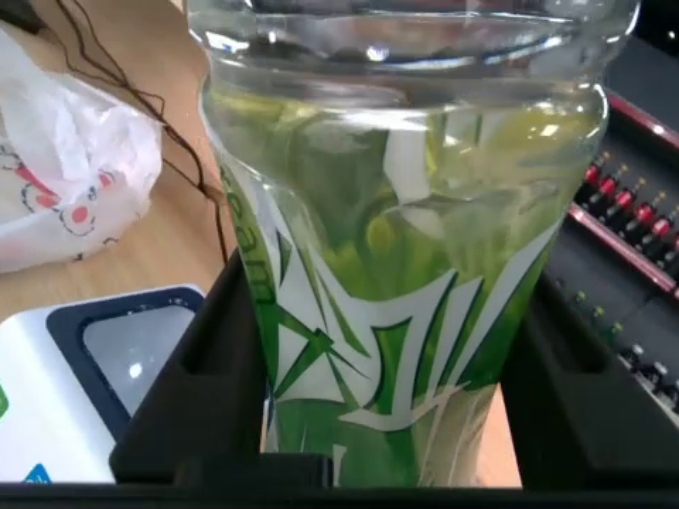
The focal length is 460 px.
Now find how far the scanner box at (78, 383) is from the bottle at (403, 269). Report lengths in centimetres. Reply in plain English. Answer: The direct distance between the bottle at (403, 269) and the scanner box at (78, 383) works out to 18.0 cm.
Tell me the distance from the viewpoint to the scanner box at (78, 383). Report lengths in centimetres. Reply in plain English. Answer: The depth of the scanner box at (78, 383) is 19.6 cm.
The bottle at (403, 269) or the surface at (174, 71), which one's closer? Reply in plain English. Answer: Between the surface at (174, 71) and the bottle at (403, 269), the lens is nearest to the bottle at (403, 269).
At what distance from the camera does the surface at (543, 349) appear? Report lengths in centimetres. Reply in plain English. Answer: The surface at (543, 349) appears at a camera distance of 8.4 cm.
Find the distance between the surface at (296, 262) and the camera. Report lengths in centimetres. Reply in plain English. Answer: The z-distance from the camera to the surface at (296, 262) is 7.8 cm.
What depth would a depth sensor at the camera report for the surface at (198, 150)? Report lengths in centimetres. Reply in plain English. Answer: As far as I can tell, the surface at (198, 150) is 64.3 cm from the camera.
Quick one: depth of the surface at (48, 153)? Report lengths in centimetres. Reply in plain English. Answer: Along the camera's viewing axis, the surface at (48, 153) is 41.2 cm out.
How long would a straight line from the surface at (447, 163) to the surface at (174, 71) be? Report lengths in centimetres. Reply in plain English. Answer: distance from the surface at (447, 163) to the surface at (174, 71) is roughly 72.3 cm
